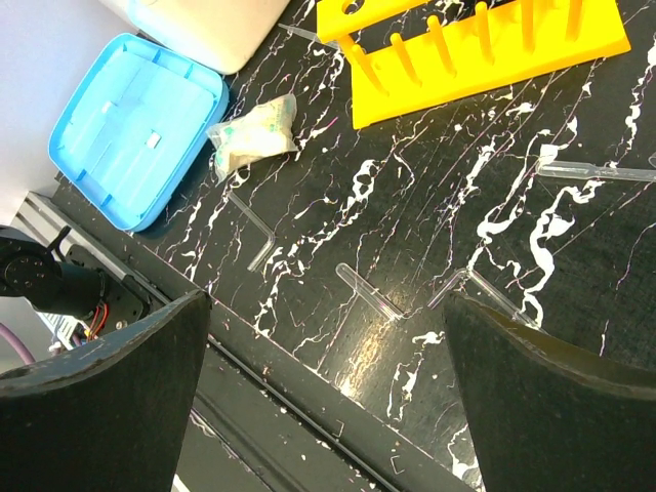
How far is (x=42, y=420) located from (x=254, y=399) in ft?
1.113

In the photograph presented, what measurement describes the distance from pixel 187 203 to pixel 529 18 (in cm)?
40.3

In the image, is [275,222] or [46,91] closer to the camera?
[275,222]

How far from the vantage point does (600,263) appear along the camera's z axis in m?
0.285

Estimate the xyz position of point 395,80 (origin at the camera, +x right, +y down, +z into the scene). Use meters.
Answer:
(0.061, -0.166, 0.390)

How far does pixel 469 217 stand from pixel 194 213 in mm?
322

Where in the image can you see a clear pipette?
[595,171]

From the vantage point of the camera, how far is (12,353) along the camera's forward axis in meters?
0.578

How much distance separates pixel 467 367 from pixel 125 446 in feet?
0.308

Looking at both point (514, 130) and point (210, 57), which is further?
point (210, 57)

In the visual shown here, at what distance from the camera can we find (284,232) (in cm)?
41.9

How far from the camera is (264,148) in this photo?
1.380 ft

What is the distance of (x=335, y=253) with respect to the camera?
1.262 feet

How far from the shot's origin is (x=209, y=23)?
454 mm

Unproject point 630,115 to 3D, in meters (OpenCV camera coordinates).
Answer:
(0.227, -0.103, 0.301)

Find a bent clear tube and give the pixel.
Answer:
(270,241)

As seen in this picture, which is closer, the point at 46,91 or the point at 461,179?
the point at 461,179

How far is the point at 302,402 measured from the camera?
375mm

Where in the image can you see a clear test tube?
[374, 291]

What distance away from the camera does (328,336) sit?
14.35 inches
